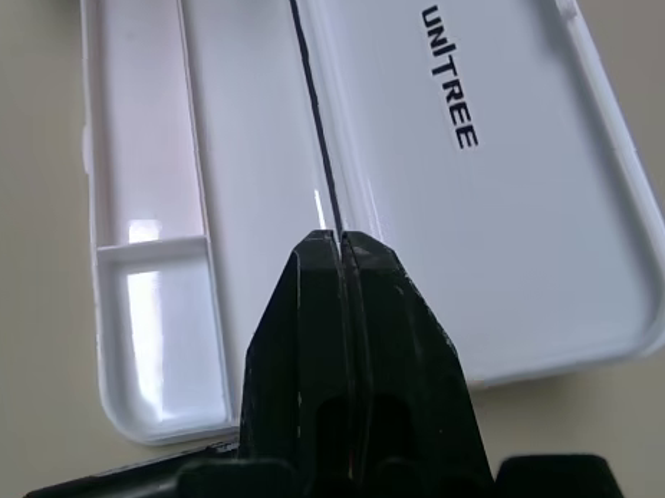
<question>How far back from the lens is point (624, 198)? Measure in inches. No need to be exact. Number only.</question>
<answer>6</answer>
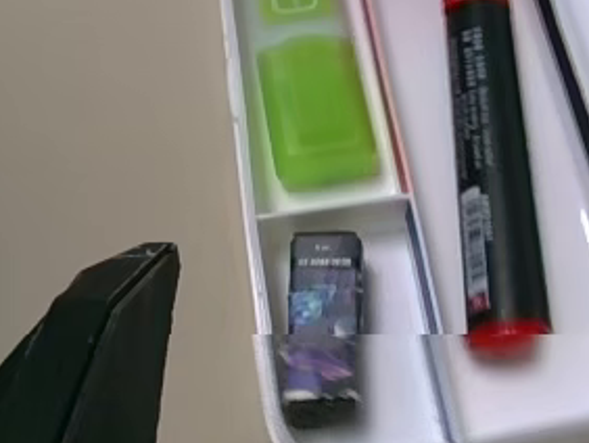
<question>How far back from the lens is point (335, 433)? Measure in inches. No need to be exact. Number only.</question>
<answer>7</answer>
